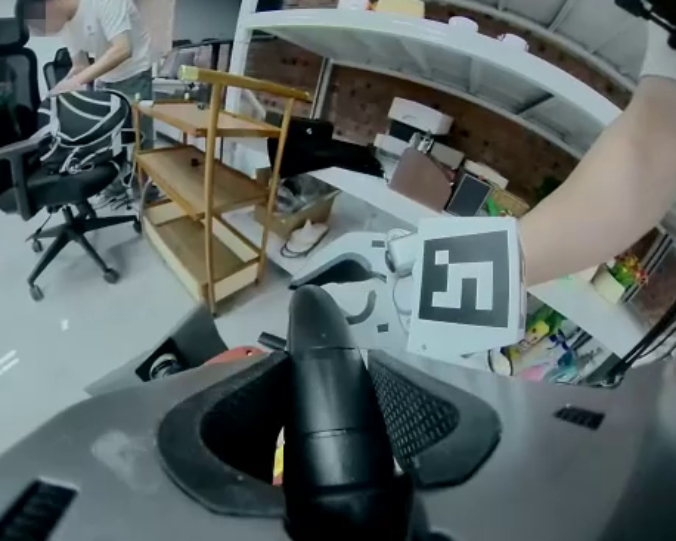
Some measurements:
Which one's further back, the surface at (230, 139) or the surface at (464, 320)?
Answer:
the surface at (230, 139)
Which one's further back, the surface at (270, 98) or the surface at (264, 273)?
Answer:
the surface at (270, 98)
Which one's further back, the surface at (501, 100) or the surface at (332, 50)?
Answer:
the surface at (332, 50)
The surface at (419, 210) — depth?
Answer:
544 mm
Using depth, how far is the surface at (270, 98) from the surface at (501, 100)?
Answer:
1344 mm
